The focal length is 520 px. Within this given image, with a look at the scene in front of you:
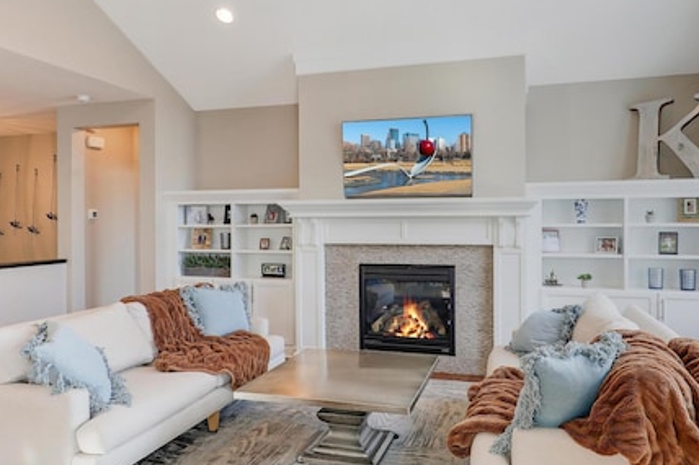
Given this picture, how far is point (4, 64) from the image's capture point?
14.7 ft

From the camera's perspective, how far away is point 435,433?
10.9ft

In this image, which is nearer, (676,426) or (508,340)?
(676,426)

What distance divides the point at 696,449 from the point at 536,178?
3.55m

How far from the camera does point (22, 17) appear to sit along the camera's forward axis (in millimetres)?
4253

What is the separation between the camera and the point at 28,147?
7573 millimetres

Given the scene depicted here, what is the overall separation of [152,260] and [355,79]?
116 inches

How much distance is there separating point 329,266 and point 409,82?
6.35 feet

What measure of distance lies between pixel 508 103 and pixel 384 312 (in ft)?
7.47

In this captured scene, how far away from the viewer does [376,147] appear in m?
4.79

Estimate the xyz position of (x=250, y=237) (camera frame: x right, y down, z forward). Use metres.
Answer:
(-1.11, 0.05, 6.02)

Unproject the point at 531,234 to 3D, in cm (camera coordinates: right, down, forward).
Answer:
(167, 1, 463)

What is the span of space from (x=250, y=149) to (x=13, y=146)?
3.97 meters

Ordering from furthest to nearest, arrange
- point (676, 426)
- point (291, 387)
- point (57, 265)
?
point (57, 265) → point (291, 387) → point (676, 426)

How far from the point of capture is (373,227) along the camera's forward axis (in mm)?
4992

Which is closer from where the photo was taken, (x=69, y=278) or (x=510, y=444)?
(x=510, y=444)

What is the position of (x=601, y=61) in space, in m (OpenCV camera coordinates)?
(2.31, -1.57, 4.55)

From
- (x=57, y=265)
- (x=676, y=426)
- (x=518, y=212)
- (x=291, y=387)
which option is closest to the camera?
(x=676, y=426)

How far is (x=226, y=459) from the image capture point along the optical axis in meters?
3.09

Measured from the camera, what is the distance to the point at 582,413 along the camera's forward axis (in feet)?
6.54

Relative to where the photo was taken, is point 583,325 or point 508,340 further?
point 508,340

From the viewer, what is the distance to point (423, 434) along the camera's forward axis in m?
3.31

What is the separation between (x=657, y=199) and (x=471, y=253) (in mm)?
1802
